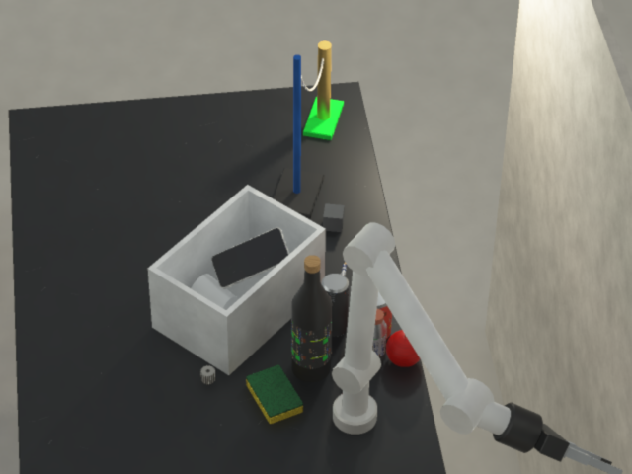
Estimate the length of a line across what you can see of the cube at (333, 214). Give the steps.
Real size ≈ 5.4 cm
Edges: (332, 230), (334, 204)
Size in pixels = √((334 − 332)² + (230 − 204)²) = 26 px
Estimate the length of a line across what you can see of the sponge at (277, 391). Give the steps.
Real size ≈ 7.7 cm
Edges: (257, 404), (290, 384)
Size in pixels = √((290 − 257)² + (404 − 384)²) = 39 px
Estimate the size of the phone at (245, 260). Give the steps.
Real size ≈ 15.6 cm
Edges: (215, 274), (285, 242)
Size in pixels = √((285 − 215)² + (274 − 242)²) = 77 px
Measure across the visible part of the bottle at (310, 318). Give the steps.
Real size ≈ 7.3 cm
Edges: (292, 318), (331, 318)
Size in pixels = 331 − 292 = 39 px
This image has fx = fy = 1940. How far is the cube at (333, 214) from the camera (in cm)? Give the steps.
Depth = focal length × real size ÷ size in pixels = 1940 × 5.4 ÷ 26 = 402.9 cm
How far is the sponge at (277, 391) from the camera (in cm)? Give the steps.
Depth = focal length × real size ÷ size in pixels = 1940 × 7.7 ÷ 39 = 383.0 cm
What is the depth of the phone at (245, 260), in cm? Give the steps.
Depth = focal length × real size ÷ size in pixels = 1940 × 15.6 ÷ 77 = 393.0 cm
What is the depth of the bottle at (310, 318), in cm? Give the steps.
Depth = focal length × real size ÷ size in pixels = 1940 × 7.3 ÷ 39 = 363.1 cm
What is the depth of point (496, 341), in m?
4.941
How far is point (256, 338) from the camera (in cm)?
380.2
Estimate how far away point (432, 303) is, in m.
5.154
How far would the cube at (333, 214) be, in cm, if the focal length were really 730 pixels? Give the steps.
Depth = focal length × real size ÷ size in pixels = 730 × 5.4 ÷ 26 = 151.6 cm
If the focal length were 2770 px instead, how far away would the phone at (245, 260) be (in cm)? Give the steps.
Depth = focal length × real size ÷ size in pixels = 2770 × 15.6 ÷ 77 = 561.2 cm
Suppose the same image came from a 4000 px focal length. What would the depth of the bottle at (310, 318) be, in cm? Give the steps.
Depth = focal length × real size ÷ size in pixels = 4000 × 7.3 ÷ 39 = 748.7 cm
